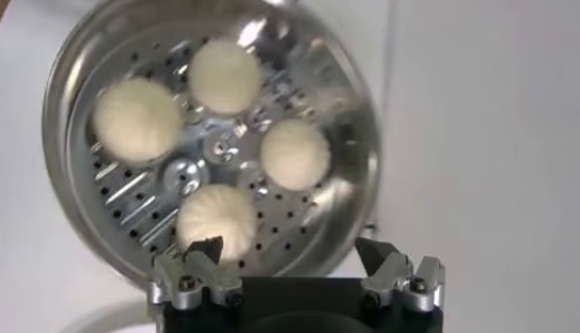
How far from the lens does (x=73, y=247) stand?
0.408m

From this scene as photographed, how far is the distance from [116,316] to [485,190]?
0.492 metres

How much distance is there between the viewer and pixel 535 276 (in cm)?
45.0

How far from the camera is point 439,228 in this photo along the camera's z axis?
0.481 metres

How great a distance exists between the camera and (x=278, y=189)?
1.241ft

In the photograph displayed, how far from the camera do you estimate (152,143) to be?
300mm

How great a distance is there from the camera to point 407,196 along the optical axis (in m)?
0.551

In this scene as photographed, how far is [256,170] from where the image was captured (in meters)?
0.374

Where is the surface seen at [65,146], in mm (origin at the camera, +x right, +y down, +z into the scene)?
(-183, -16, 275)

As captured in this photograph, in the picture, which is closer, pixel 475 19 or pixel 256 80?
pixel 256 80

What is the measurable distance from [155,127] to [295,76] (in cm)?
18.2

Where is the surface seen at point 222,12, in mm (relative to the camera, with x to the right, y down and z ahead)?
(-72, -164, 365)

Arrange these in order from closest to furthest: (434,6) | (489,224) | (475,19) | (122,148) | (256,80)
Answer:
(122,148), (256,80), (489,224), (475,19), (434,6)

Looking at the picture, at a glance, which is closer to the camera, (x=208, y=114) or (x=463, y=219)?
(x=208, y=114)

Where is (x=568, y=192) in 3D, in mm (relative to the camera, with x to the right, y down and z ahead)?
(375, 35, 486)

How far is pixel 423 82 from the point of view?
59.4 cm

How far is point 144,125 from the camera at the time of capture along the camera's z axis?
29.1cm

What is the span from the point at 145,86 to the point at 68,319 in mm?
291

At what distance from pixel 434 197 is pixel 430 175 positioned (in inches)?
1.45

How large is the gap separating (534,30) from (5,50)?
702 mm

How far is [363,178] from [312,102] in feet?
0.372

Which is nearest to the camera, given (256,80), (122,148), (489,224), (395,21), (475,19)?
(122,148)

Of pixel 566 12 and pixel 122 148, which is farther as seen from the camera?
pixel 566 12
